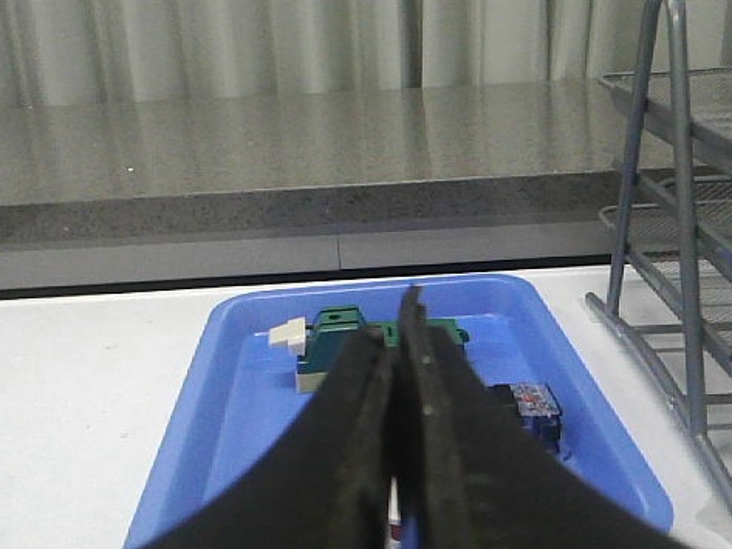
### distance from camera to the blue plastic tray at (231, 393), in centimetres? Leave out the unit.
54.9

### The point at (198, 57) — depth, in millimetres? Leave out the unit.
1212

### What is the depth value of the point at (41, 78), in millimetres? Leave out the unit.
1214

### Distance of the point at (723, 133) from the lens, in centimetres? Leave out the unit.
38.1

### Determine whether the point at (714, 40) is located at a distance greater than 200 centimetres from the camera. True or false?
false

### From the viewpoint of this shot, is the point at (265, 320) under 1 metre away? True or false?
true

